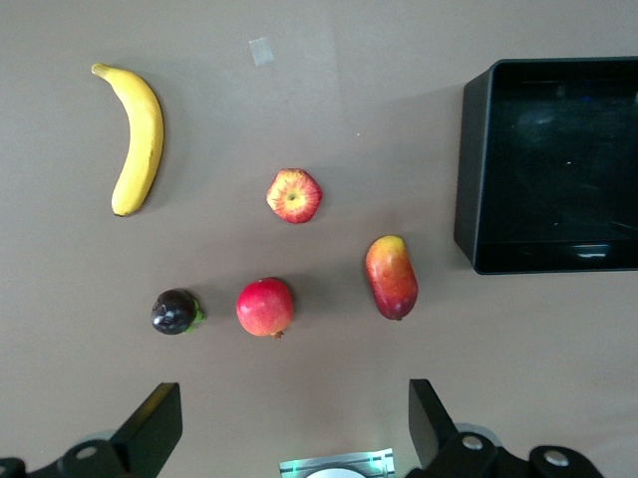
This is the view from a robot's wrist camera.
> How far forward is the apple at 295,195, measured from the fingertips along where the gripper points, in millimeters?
Around 320 millimeters.
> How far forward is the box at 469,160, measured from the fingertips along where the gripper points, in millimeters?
Around 330 millimeters.
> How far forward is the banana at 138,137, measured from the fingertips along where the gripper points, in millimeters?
Around 333 millimeters.
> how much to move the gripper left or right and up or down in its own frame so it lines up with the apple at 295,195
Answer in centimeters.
Left: 2.3 centimeters, then up: 9.3 centimeters.
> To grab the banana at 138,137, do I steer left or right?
Left.
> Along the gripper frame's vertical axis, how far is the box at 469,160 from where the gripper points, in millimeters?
Up: 137 millimeters.
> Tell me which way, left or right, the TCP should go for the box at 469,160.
Right.
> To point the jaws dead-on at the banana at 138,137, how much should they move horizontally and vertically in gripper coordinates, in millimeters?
Left: 221 millimeters, then up: 166 millimeters.
